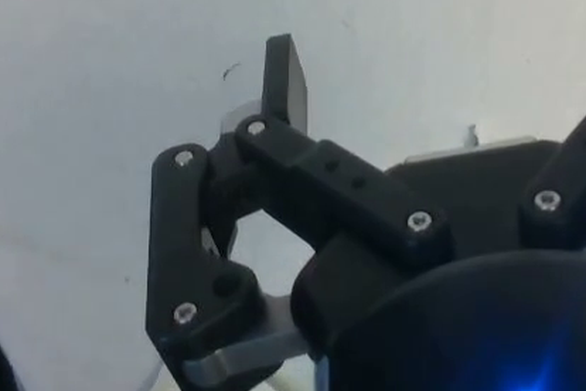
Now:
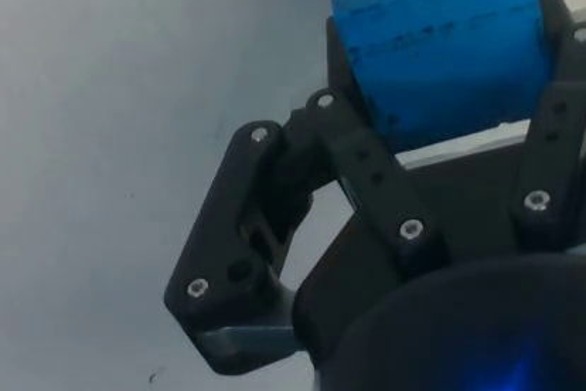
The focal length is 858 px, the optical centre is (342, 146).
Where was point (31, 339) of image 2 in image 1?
[126, 18]
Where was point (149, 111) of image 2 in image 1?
out of view
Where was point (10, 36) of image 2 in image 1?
out of view
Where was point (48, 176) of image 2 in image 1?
out of view
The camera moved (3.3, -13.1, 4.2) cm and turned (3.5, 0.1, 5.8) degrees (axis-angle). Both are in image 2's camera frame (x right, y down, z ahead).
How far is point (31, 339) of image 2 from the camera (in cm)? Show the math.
Match in image 1: (126, 18)
Lens distortion: small
Corrected for the turn = (126, 18) rotated by (-3.5, -0.1, -5.8) degrees = (117, 93)
Shift in y = 93 - 339 = -246 px
Pixels from centre = 93 - 146 = -53 px
Depth = (focal length * move down - pixels from centre * move ahead) / shift = (858 * (-13.1) - (-53) * 4.2) / (-246) = (-11239.8 - (-222.6)) / (-246) = -11017.2 / (-246) = 44.8 cm
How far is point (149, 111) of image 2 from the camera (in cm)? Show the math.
Match in image 1: out of view, so can't triangulate
Depth ≈ 37.0 cm
